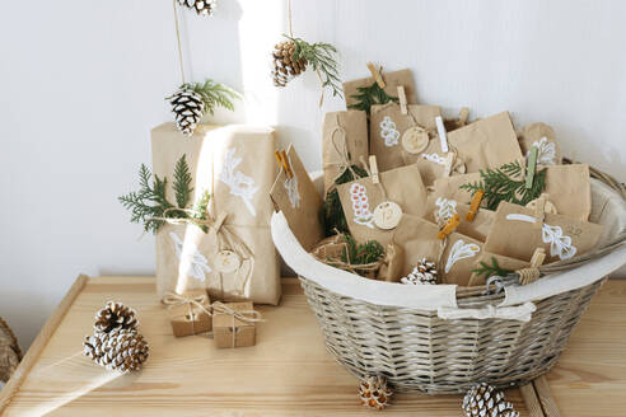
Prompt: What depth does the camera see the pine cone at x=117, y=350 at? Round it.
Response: About 81 cm

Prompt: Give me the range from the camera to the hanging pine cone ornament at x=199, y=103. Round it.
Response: About 87 cm

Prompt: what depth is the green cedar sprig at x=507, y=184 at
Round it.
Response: About 83 cm

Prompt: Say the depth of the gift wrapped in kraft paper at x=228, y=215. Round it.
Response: About 89 cm

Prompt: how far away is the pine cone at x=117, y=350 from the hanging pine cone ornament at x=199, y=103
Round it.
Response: About 29 cm

